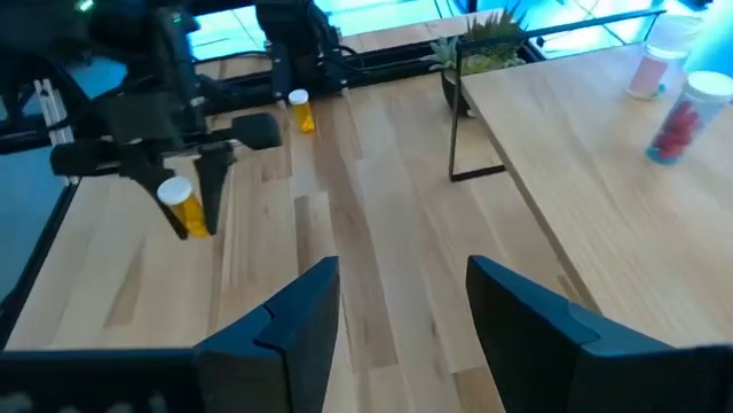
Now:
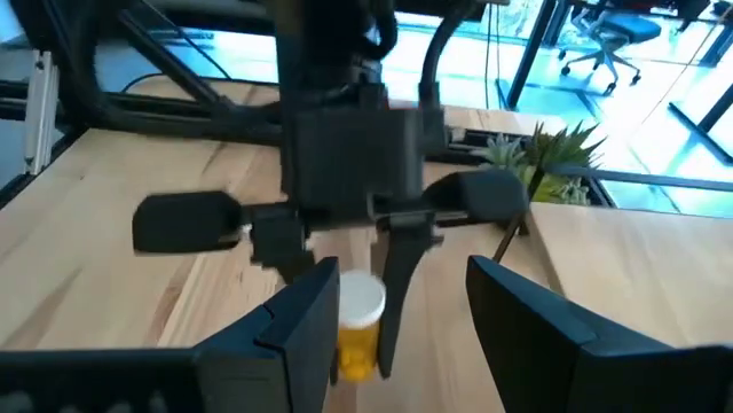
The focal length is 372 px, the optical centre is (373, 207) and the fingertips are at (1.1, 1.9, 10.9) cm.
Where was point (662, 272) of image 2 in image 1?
[564, 101]
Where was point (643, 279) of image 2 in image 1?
[550, 110]
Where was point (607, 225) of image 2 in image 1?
[523, 79]
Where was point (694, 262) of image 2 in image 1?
[590, 87]
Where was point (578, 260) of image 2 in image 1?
[503, 111]
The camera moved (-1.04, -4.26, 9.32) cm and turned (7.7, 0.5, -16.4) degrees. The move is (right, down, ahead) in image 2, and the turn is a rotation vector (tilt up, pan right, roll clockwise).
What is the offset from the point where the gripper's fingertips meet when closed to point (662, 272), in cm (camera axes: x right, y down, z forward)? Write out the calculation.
Match in image 1: (564, 101)
Lens distortion: small
Corrected for the turn = (564, 101) rotated by (-7.7, -0.5, 16.4) degrees = (571, 209)
Parallax in x = 571 - 662 = -91 px
Pixels from centre = 571 - 373 = 198 px
Depth = (focal length * move right - pixels from centre * move ahead) / parallax = (372 * (-1.04) - 198 * 9.32) / (-91) = (-386.88 - 1845.36) / (-91) = -2232.24 / (-91) = 24.5 cm
Right of the camera ≈ 19.2 cm
Down from the camera ≈ 4.3 cm
Offset = (right, down, depth) - fingertips = (19.2, 4.3, 24.5) - (1.1, 1.9, 10.9) = (18.1, 2.4, 13.6) cm
If I closed now, would that point be between the fingertips? no
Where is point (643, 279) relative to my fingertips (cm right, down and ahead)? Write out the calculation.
Match in image 1: (550, 110)
Lens distortion: small
Corrected for the turn = (550, 110) rotated by (-7.7, -0.5, 16.4) degrees = (556, 213)
Parallax in x = 556 - 643 = -87 px
Pixels from centre = 556 - 373 = 183 px
Depth = (focal length * move right - pixels from centre * move ahead) / parallax = (372 * (-1.04) - 183 * 9.32) / (-87) = (-386.88 - 1705.56) / (-87) = -2092.44 / (-87) = 24.1 cm
Right of the camera = (x - centre x) * depth / focal length = (643 - 373) * 24.1 / 372 = 17.5 cm
Down from the camera = (y - centre y) * depth / focal length = (279 - 207) * 24.1 / 372 = 4.7 cm
Offset = (right, down, depth) - fingertips = (17.5, 4.7, 24.1) - (1.1, 1.9, 10.9) = (16.4, 2.8, 13.2) cm
If I closed now, would that point be between the fingertips? no
